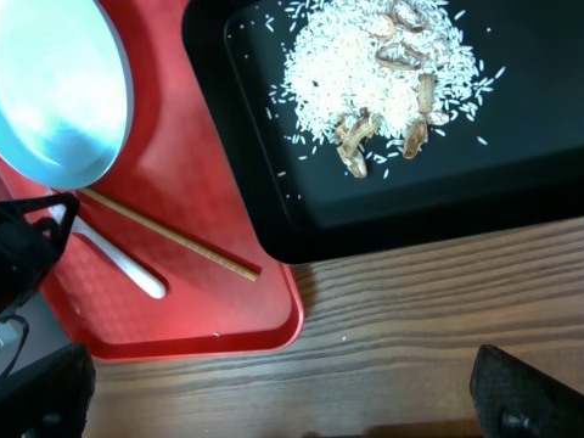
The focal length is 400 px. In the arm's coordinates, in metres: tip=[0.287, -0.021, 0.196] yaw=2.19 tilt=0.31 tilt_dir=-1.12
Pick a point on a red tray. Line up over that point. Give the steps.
Red tray: pixel (222, 315)
Where the gripper would land: (372, 165)
Error right in the image ≈ -0.128 m
Error up in the image ≈ -0.158 m
Image right, in the arm's axes = (cos(yaw), sin(yaw)) = (cos(2.19), sin(2.19)) = (-0.580, 0.814)
Image up, in the arm's axes = (-sin(yaw), cos(yaw)) = (-0.814, -0.580)
Move = error right × image right + error up × image up = -0.128 × (-0.580, 0.814) + (-0.158) × (-0.814, -0.580) = (0.203, -0.013) m
Target = tip + move = (0.287, -0.021) + (0.203, -0.013) = (0.490, -0.034) m
Length of the move = √(0.203² + (-0.013)²) = 0.203 m
Already lined up (within 0.02 m)? 0.203 ≥ 0.02, so no
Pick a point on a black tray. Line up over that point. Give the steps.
Black tray: pixel (576, 159)
Where the gripper would land: (372, 165)
Error right in the image ≈ 0.120 m
Error up in the image ≈ 0.014 m
Image right, in the arm's axes = (cos(yaw), sin(yaw)) = (cos(2.19), sin(2.19)) = (-0.580, 0.814)
Image up, in the arm's axes = (-sin(yaw), cos(yaw)) = (-0.814, -0.580)
Move = error right × image right + error up × image up = 0.120 × (-0.580, 0.814) + 0.014 × (-0.814, -0.580) = (-0.081, 0.090) m
Target = tip + move = (0.287, -0.021) + (-0.081, 0.090) = (0.206, 0.069) m
Length of the move = √((-0.081)² + 0.090²) = 0.121 m
Already lined up (within 0.02 m)? 0.121 ≥ 0.02, so no
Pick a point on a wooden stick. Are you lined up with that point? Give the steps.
Wooden stick: pixel (111, 205)
Where the gripper would land: (372, 165)
Error right in the image ≈ -0.234 m
Error up in the image ≈ -0.056 m
Image right, in the arm's axes = (cos(yaw), sin(yaw)) = (cos(2.19), sin(2.19)) = (-0.580, 0.814)
Image up, in the arm's axes = (-sin(yaw), cos(yaw)) = (-0.814, -0.580)
Move = error right × image right + error up × image up = -0.234 × (-0.580, 0.814) + (-0.056) × (-0.814, -0.580) = (0.181, -0.158) m
Target = tip + move = (0.287, -0.021) + (0.181, -0.158) = (0.468, -0.179) m
Length of the move = √(0.181² + (-0.158)²) = 0.240 m
Lined up (within 0.02 m)? 0.240 ≥ 0.02, so no
